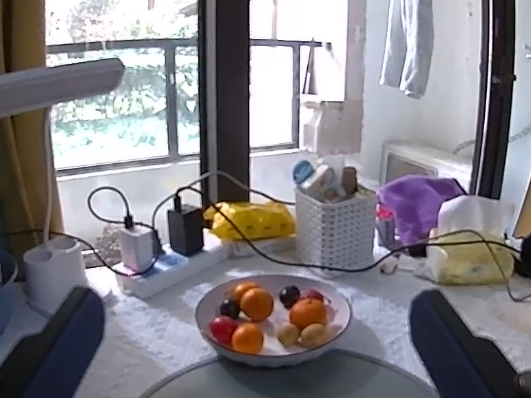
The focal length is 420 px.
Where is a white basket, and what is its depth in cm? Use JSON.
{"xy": [336, 229], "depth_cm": 57.3}
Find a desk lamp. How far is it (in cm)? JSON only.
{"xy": [52, 266], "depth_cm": 49.0}
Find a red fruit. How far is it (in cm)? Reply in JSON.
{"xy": [222, 326], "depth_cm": 43.8}
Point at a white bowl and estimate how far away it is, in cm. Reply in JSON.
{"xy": [328, 334], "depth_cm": 42.6}
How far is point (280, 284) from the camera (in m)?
0.54
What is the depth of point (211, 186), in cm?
74.3
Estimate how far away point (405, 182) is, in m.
0.72
